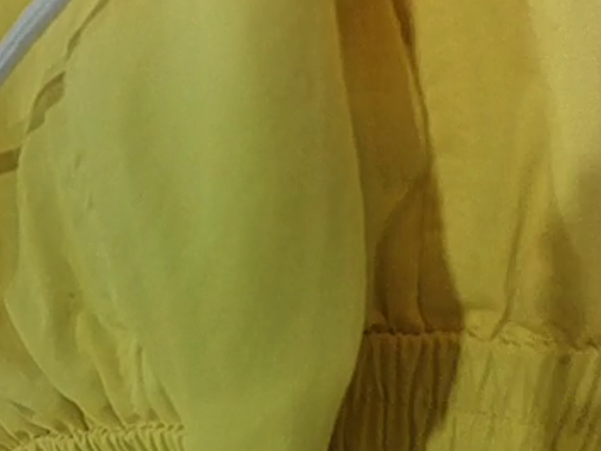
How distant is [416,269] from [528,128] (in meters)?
0.04

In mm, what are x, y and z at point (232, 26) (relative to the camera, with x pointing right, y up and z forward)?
(-11, 35, 97)

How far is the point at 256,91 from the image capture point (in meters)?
0.10

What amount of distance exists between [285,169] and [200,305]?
1.12 inches

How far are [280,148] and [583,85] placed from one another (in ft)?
0.18

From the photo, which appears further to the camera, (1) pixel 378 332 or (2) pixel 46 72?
(2) pixel 46 72

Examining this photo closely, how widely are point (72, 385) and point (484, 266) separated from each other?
10.5cm

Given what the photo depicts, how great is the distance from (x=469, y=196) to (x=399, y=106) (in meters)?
0.02

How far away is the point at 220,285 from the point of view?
0.10 metres

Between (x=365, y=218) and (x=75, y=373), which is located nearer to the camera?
(x=365, y=218)

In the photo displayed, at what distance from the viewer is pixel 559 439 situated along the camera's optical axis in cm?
9.9

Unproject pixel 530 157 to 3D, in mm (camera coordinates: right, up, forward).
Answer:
(43, 13, 104)

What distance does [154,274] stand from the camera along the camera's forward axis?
0.11 m

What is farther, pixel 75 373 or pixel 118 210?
pixel 75 373

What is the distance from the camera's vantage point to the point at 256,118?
97 millimetres

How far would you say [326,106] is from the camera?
10.0cm

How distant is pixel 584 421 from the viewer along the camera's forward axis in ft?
0.32

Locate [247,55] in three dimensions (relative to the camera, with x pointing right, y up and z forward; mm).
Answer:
(-9, 29, 97)

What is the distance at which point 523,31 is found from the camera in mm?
102

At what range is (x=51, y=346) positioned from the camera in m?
0.14
